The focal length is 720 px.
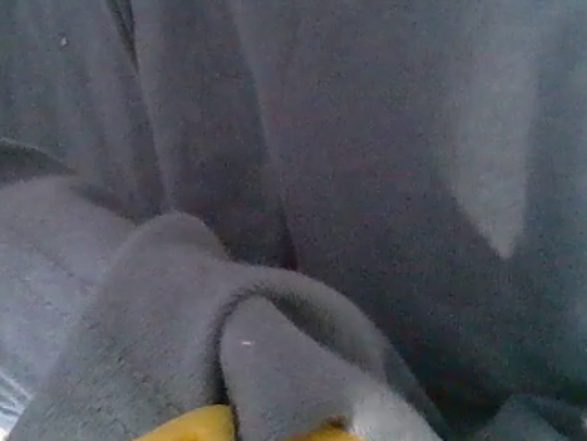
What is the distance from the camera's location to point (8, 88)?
273mm

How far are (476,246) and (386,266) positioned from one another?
27 millimetres

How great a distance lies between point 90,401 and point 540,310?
12.3cm

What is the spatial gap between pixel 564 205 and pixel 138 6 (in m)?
0.14

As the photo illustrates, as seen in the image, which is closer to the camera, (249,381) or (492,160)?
(249,381)

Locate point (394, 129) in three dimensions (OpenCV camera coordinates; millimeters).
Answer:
(26, -24, 192)

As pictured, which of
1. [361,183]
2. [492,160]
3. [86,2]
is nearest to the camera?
[492,160]

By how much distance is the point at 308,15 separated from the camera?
194 mm

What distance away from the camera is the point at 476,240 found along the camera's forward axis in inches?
7.52

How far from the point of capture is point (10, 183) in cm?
16.2

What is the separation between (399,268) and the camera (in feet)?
0.67

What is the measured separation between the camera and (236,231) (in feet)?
0.77

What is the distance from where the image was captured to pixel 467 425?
20.7 cm

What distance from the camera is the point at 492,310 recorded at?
195 millimetres

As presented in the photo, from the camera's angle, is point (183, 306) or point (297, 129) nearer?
point (183, 306)

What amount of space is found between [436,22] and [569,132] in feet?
0.13

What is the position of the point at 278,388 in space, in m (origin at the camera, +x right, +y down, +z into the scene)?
(-0.002, 0.020, 0.087)

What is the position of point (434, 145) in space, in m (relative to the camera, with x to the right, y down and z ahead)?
(0.036, -0.020, 0.188)

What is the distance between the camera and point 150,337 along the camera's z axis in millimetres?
104

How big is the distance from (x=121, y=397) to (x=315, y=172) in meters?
0.12

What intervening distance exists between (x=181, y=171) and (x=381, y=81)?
7.8 centimetres

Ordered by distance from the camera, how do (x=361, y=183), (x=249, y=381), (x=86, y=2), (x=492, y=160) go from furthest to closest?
(x=86, y=2) → (x=361, y=183) → (x=492, y=160) → (x=249, y=381)

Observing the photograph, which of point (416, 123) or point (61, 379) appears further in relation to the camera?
point (416, 123)
